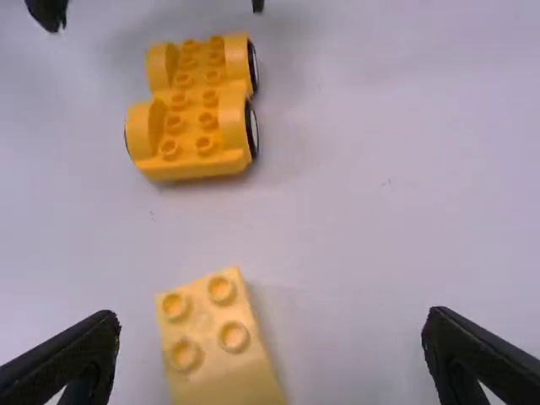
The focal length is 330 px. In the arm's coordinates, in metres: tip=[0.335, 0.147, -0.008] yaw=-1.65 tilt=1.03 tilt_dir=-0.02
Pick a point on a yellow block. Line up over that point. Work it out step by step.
Yellow block: pixel (221, 359)
Where the gripper would land: (282, 348)
Gap right in the image: about -0.018 m
Gap up in the image: about -0.006 m
Image right, in the arm's axes = (cos(yaw), sin(yaw)) = (cos(-1.65), sin(-1.65)) = (-0.079, -0.997)
Image up, in the arm's axes = (-sin(yaw), cos(yaw)) = (0.997, -0.079)
Move = gap right * image right + gap up * image up = -0.018 * (-0.079, -0.997) + (-0.006) * (0.997, -0.079) = (-0.005, 0.018) m
Target = tip + move = (0.335, 0.147) + (-0.005, 0.018) = (0.330, 0.165) m
Distance to move = sqrt((-0.005)^2 + 0.018^2) = 0.019 m
Lined up before moving (within 0.02 m)? 0.019 < 0.02, so yes
